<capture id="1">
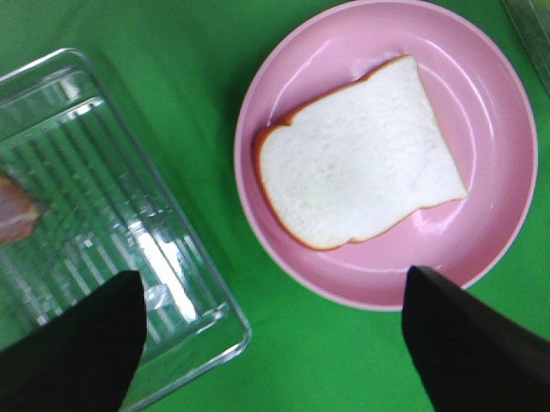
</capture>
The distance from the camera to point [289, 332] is 31 cm.
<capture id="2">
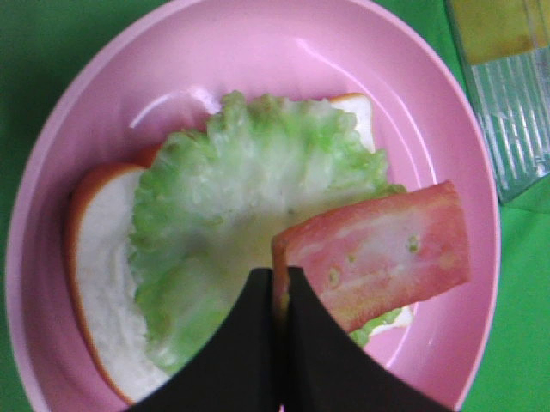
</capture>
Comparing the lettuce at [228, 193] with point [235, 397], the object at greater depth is the lettuce at [228, 193].
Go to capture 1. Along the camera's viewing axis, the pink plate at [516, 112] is 30 cm out.
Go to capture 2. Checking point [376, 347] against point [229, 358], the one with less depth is point [229, 358].
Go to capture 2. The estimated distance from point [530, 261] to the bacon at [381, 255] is 20 cm.
